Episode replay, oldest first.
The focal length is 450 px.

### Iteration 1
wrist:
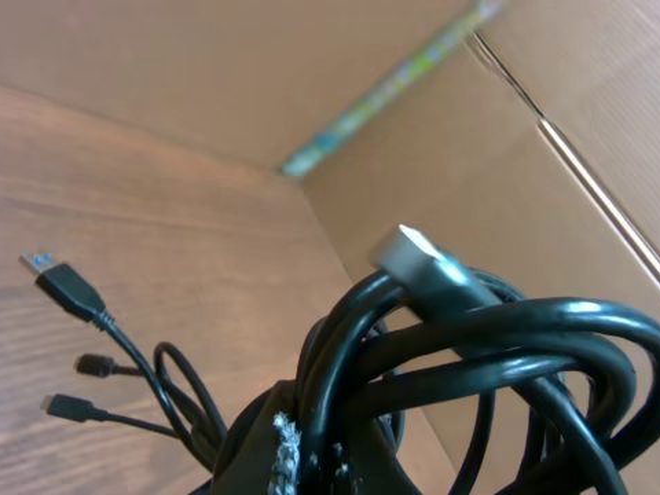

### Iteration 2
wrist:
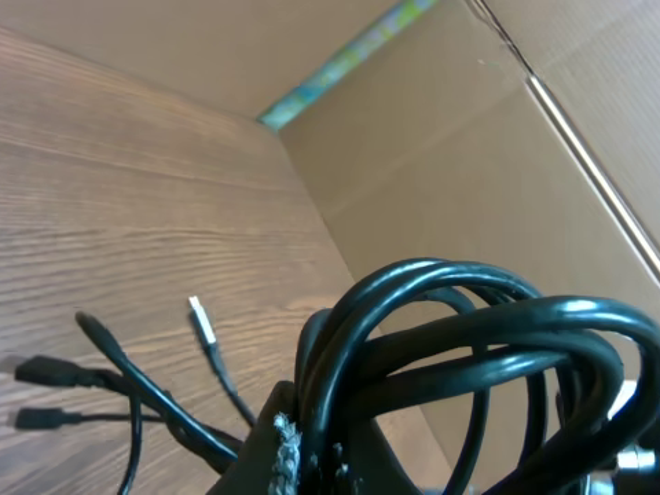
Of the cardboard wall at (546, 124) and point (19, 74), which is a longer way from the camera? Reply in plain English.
The cardboard wall at (546, 124), it's more distant.

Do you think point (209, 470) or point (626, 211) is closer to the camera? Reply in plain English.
point (209, 470)

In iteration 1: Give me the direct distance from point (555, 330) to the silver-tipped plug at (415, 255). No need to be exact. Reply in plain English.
approx 3 cm

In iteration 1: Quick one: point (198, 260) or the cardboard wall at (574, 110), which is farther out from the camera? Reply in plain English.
That would be the cardboard wall at (574, 110).

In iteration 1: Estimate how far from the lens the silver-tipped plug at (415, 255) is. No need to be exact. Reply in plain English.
It's roughly 8 cm from the lens.

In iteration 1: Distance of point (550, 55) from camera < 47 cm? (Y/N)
N.

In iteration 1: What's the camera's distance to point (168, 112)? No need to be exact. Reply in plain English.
Looks like 64 cm.

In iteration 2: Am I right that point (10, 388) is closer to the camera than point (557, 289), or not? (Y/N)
Y.

